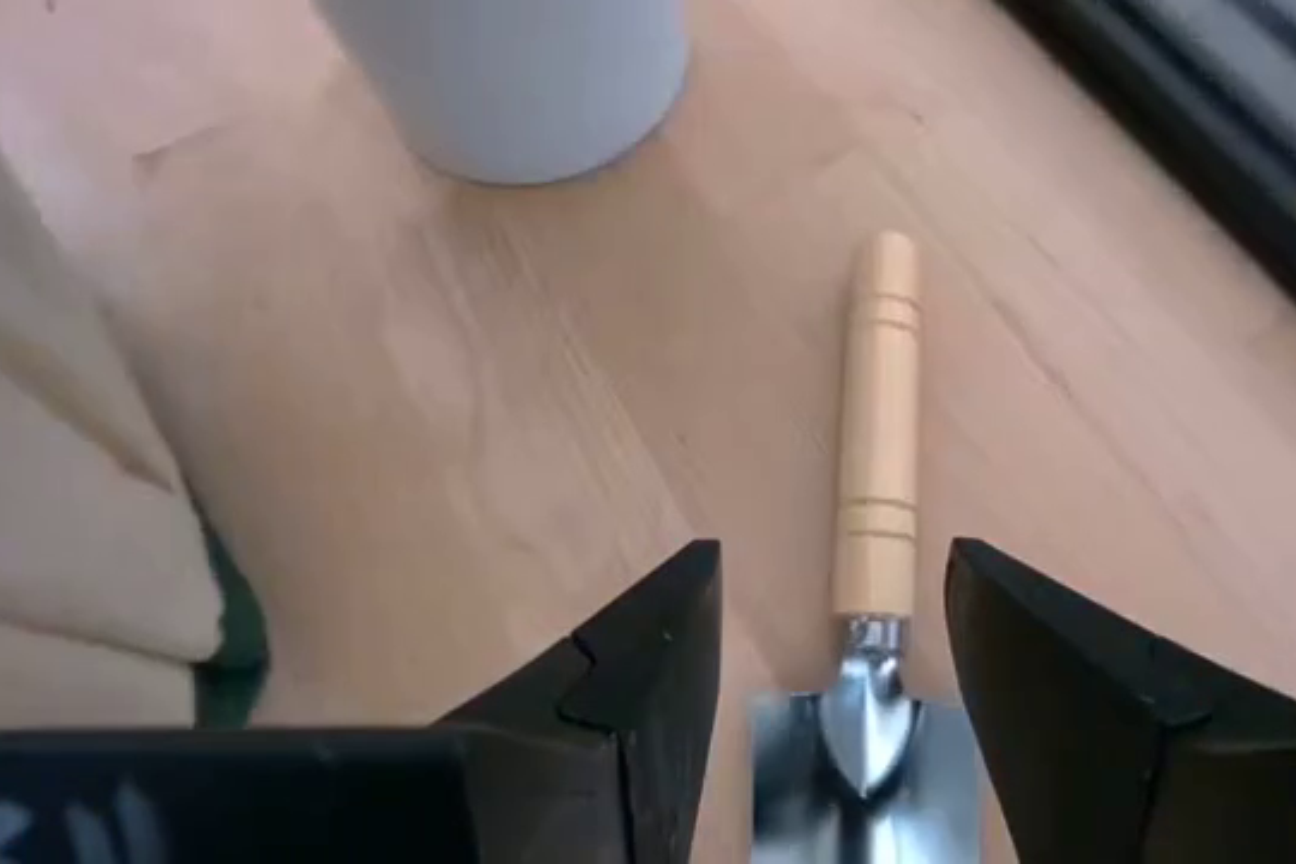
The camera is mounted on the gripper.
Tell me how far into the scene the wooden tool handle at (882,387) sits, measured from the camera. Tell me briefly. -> Roughly 18 cm.
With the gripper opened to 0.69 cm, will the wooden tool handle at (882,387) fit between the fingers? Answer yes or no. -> no
